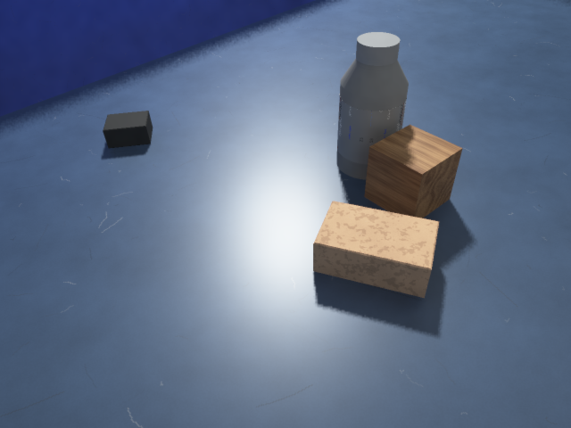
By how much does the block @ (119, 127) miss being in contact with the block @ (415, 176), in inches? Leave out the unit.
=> 8
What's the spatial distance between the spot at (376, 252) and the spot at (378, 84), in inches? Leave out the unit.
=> 5
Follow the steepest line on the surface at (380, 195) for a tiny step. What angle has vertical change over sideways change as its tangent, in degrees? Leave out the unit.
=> 90
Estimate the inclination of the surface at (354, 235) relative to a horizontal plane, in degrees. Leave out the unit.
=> 0
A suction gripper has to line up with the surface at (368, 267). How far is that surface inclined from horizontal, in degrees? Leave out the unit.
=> 90
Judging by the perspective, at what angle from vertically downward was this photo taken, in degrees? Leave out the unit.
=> 49
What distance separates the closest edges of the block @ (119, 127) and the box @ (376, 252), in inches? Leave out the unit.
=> 8
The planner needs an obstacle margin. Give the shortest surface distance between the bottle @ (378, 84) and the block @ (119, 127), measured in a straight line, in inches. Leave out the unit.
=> 7
